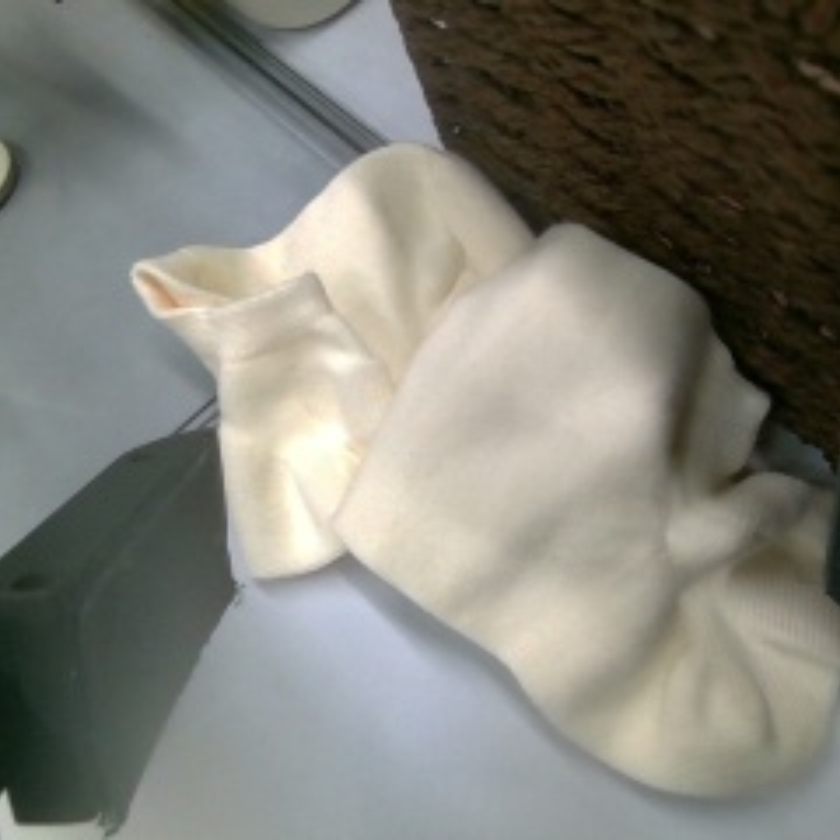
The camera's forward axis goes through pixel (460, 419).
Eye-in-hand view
Question: Taking the camera as the origin, where is the white sock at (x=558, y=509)? Express it as x, y, z in centimetres along x right, y down, z forward.
Answer: (1.9, 1.8, 14.8)

